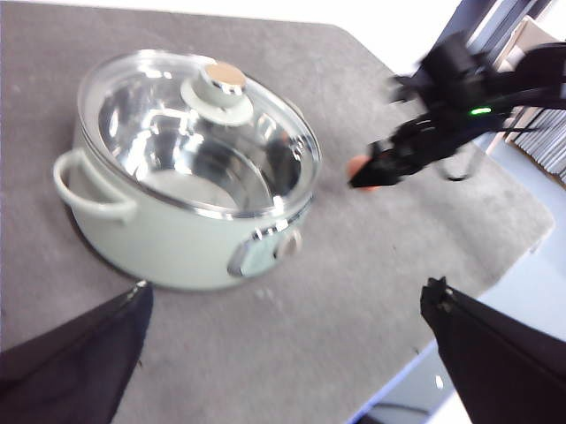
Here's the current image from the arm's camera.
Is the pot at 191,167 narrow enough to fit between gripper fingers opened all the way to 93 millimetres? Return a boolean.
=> False
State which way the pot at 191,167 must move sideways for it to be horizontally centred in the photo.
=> Right
